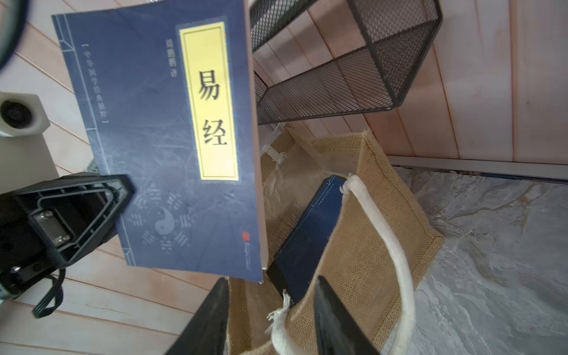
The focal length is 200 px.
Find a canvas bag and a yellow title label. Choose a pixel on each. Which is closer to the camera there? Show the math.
Canvas bag: at (356, 265), depth ~ 23.9 cm
Yellow title label: at (204, 41), depth ~ 11.2 cm
Comparison: 11.2 < 23.9
Closer to the camera: yellow title label
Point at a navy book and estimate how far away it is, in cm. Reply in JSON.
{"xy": [293, 268], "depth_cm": 33.9}
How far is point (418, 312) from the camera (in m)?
0.28
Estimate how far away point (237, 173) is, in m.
0.13
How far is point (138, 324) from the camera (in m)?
0.53
